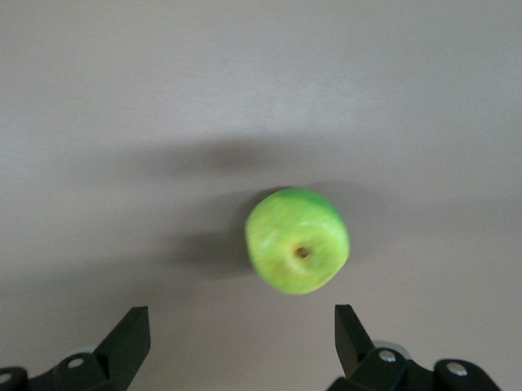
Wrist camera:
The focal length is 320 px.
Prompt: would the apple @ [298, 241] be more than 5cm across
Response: yes

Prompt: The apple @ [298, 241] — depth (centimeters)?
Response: about 22.6cm

